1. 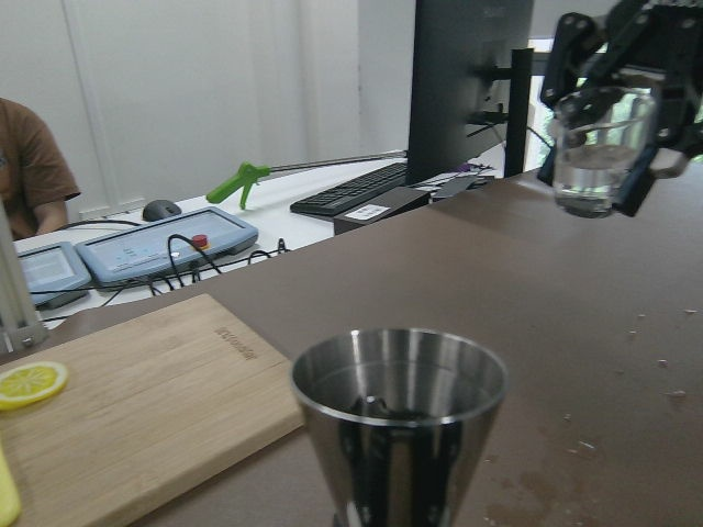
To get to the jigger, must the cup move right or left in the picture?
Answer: left
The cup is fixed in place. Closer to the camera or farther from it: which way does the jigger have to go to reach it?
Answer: farther
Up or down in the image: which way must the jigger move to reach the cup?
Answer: up
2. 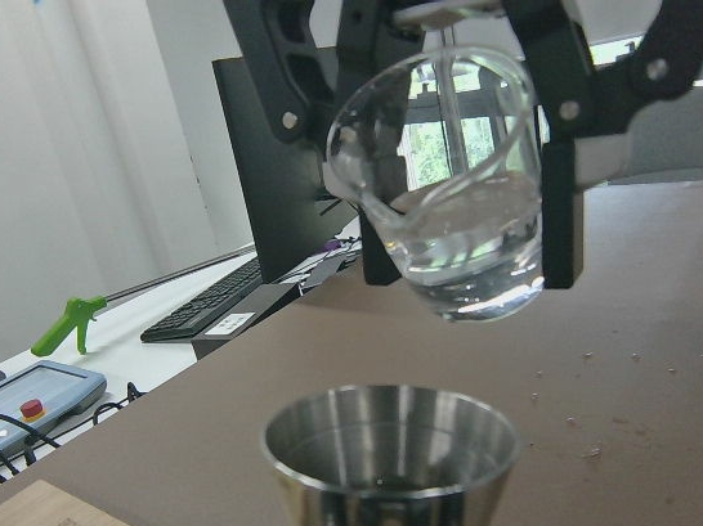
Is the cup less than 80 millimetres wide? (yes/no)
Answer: yes
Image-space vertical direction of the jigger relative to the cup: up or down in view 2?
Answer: down
